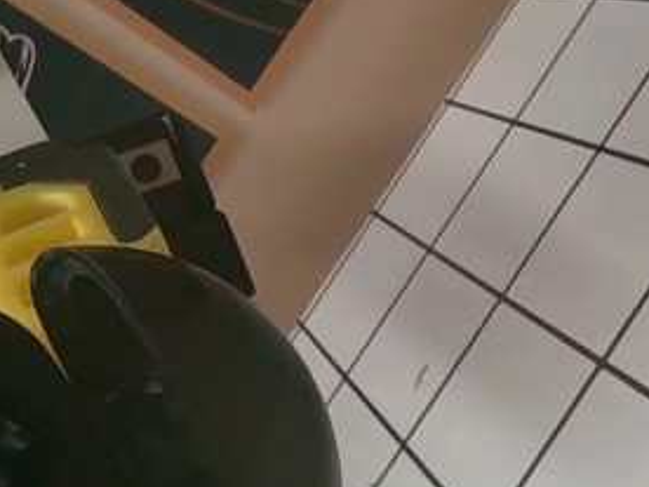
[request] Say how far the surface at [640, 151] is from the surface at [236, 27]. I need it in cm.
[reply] 34 cm
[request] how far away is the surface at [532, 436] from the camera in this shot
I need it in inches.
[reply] 17 in
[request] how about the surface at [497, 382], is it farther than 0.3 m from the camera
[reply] Yes
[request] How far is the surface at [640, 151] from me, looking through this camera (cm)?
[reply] 48 cm
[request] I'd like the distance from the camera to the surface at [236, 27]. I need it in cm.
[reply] 71 cm
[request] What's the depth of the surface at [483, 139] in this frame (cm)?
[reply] 62 cm
